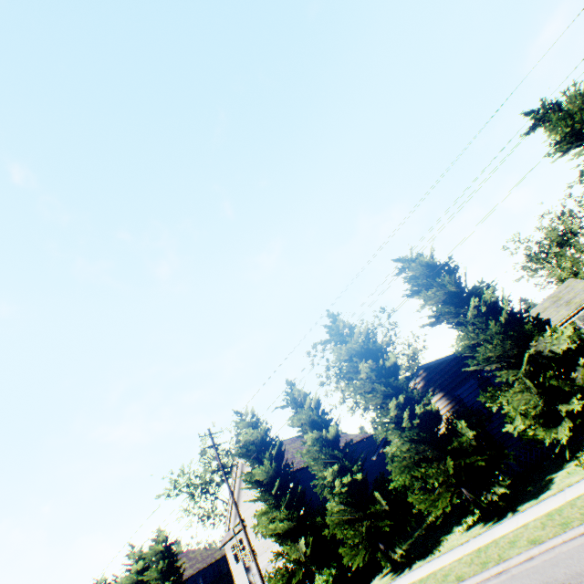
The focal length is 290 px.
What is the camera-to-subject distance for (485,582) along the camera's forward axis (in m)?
8.13

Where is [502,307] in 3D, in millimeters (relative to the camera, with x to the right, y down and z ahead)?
(8948, 679, 12422)

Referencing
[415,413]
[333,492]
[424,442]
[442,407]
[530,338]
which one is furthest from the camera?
[442,407]

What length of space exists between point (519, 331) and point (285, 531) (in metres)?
17.3

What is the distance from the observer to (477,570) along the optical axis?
8703mm

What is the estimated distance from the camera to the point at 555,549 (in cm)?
739

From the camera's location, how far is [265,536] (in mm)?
17578

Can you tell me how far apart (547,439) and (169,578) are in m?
33.1

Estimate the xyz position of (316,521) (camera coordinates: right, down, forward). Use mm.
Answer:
(1434, 13607, 17312)

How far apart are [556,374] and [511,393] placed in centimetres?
165

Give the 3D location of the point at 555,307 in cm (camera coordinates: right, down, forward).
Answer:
(2112, 121, 2342)

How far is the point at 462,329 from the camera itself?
13781 mm

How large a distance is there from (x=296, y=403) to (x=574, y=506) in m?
13.3

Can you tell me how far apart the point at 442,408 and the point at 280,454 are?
11.3 m

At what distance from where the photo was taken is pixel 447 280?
44.6 ft

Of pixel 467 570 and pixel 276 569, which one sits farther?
pixel 276 569

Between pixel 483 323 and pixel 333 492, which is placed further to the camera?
pixel 333 492

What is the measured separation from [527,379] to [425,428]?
4.75m

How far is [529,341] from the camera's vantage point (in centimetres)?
1178

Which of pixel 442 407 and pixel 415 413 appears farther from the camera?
pixel 442 407

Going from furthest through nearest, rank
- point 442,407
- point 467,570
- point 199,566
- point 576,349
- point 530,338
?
point 199,566, point 442,407, point 530,338, point 576,349, point 467,570

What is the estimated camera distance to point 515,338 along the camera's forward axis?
11.9 meters

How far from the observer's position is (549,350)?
437 inches
